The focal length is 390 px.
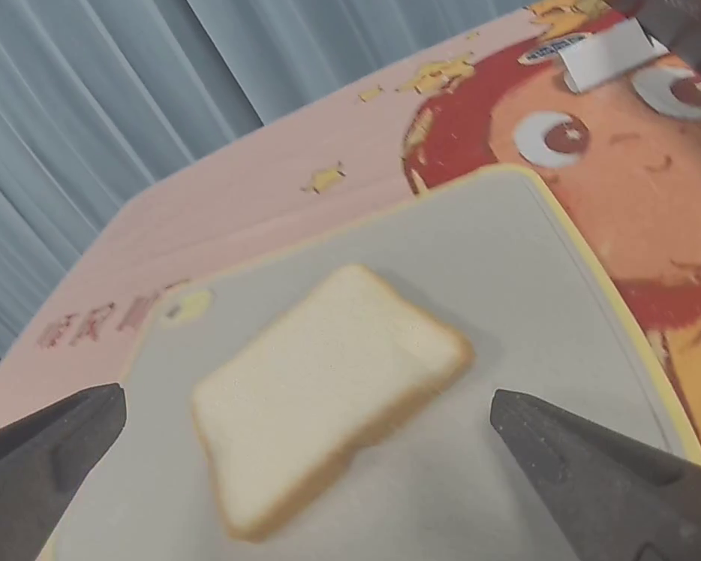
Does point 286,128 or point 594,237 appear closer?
point 594,237

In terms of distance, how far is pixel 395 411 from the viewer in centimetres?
13.1

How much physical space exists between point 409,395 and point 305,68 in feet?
3.100

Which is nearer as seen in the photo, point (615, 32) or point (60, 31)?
point (615, 32)

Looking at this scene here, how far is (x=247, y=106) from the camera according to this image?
938mm

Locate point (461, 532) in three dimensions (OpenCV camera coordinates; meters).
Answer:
(0.031, 0.070, 0.100)

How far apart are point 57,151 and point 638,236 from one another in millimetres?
1529

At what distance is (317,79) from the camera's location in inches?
35.20

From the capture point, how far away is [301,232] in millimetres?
252

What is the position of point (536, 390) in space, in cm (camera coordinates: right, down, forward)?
(5.7, 3.5, 11.7)

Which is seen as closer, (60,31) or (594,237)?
(594,237)

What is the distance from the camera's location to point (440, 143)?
248mm

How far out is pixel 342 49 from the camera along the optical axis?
0.848 metres

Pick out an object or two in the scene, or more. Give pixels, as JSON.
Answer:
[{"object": "bread", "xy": [317, 394]}]

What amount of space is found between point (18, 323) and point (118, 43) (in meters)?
2.078

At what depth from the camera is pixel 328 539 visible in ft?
0.374

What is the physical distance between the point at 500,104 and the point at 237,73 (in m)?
0.809

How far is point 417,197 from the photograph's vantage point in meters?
0.215
